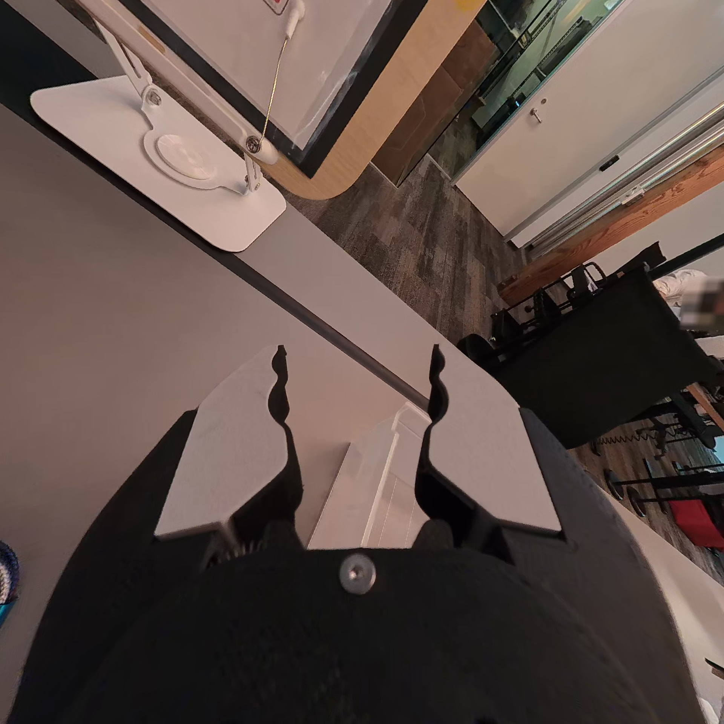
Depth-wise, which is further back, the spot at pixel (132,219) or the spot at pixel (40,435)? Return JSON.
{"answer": "spot at pixel (132,219)"}
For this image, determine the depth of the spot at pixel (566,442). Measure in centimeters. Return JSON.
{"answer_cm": 91.0}
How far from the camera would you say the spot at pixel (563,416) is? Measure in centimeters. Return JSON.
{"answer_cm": 83.5}
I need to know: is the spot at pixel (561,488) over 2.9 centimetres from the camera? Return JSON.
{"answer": true}
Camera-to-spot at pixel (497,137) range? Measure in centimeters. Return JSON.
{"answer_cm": 304.7}
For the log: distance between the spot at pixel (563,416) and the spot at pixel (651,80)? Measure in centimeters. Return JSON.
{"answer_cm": 358.1}
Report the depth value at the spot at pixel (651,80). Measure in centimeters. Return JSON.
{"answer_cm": 255.6}
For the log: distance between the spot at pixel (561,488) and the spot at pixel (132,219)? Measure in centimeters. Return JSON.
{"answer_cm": 39.8}
